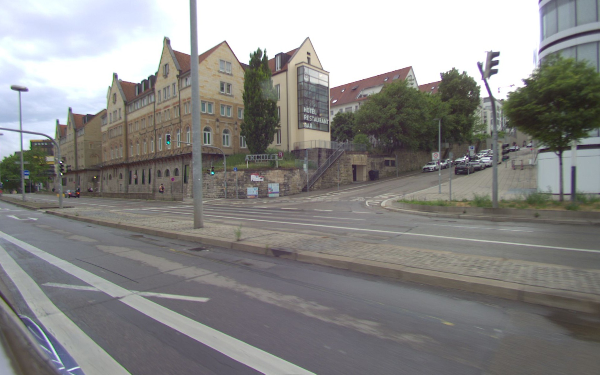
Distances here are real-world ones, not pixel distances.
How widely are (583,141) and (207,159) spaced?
35576 millimetres

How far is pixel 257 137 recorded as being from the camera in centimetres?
3647

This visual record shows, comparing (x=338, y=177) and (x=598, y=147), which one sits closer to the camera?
(x=598, y=147)

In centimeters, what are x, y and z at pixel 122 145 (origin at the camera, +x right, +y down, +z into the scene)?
(-3071, -713, 5527)

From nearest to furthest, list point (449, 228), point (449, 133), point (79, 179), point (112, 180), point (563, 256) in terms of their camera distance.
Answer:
1. point (563, 256)
2. point (449, 228)
3. point (112, 180)
4. point (449, 133)
5. point (79, 179)

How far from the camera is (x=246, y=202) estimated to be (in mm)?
28716

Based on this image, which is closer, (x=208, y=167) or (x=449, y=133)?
(x=208, y=167)

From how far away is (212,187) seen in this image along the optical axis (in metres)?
36.3

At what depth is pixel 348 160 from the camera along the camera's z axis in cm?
4160

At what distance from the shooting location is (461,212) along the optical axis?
1532cm

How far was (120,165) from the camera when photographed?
183ft

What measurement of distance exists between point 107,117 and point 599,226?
239ft

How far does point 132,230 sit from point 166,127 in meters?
36.8

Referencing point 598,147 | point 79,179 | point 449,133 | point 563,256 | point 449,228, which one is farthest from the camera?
point 79,179

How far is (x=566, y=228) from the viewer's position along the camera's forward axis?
35.4ft

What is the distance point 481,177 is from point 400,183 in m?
9.07

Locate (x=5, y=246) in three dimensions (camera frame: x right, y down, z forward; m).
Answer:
(-7.68, 1.54, 8.26)

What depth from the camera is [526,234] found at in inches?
376

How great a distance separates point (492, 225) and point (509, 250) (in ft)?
18.1

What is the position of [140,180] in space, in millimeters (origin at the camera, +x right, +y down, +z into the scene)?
(-25101, -1018, 50624)

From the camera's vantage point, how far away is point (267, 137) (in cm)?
3670

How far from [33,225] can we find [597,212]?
74.2ft
